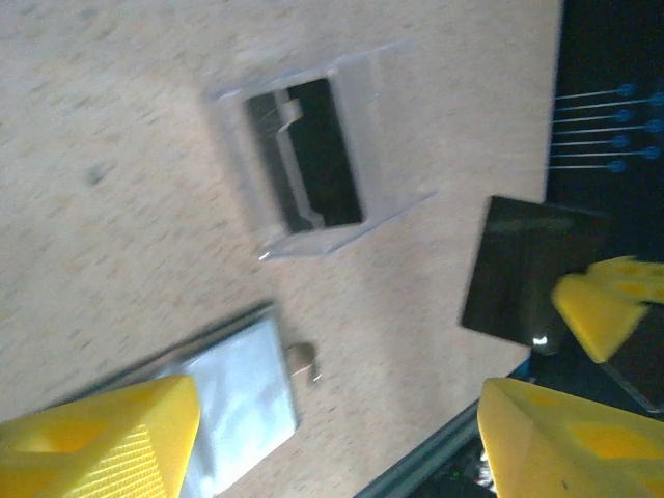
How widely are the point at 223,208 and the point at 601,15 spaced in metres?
0.686

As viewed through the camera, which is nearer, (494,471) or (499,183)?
(494,471)

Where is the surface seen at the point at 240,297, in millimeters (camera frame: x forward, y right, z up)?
(257, -58, -31)

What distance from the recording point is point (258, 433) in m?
0.266

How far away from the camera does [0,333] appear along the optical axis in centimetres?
17.1

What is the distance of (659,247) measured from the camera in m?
0.587

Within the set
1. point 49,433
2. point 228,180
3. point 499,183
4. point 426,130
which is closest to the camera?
point 49,433

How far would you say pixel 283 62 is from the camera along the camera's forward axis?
0.259m

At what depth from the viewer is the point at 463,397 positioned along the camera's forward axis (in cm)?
51.7

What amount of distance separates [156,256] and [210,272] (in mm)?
34

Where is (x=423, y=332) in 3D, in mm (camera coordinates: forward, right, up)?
(425, 97, -89)

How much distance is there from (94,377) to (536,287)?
0.759 ft

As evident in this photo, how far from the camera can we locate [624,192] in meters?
0.609

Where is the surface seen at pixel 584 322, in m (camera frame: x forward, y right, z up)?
(0.192, 0.121, -0.035)

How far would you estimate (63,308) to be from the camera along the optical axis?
187 mm

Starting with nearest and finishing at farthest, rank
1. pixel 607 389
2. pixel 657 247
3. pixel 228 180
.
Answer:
pixel 228 180 < pixel 657 247 < pixel 607 389

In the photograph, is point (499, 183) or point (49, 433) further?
point (499, 183)

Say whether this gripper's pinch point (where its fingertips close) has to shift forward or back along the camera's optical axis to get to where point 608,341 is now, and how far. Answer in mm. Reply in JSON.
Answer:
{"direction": "forward", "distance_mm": 88}

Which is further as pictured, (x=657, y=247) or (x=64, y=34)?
(x=657, y=247)

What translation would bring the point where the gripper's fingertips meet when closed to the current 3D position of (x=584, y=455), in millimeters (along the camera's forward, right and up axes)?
(-35, 35, 4)

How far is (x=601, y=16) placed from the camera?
1.999 feet

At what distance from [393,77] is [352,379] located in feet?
0.853

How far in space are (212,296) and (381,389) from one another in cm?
21.1

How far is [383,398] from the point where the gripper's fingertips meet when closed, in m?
0.317

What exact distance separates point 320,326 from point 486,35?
14.77 inches

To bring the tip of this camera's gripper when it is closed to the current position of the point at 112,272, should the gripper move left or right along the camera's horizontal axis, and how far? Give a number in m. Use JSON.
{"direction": "left", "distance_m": 0.111}

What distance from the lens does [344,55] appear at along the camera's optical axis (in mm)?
297
